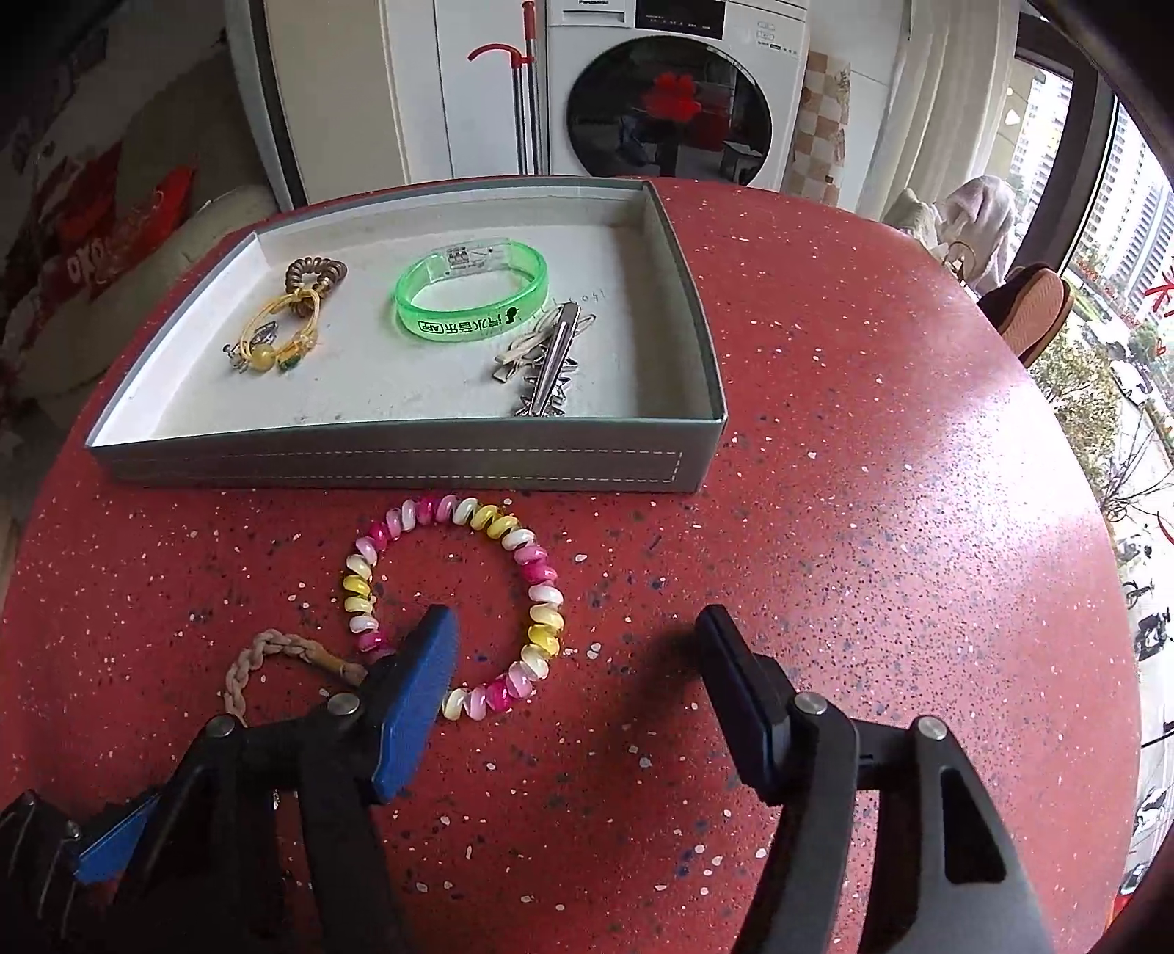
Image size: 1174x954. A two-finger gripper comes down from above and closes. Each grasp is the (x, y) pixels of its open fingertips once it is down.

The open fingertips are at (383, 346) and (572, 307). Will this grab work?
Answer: No

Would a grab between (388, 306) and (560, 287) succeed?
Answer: Yes

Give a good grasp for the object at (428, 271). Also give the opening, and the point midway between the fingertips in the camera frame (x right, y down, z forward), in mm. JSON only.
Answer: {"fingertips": [[384, 315], [562, 278]], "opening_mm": 90, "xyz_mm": [-50, -101, 200]}

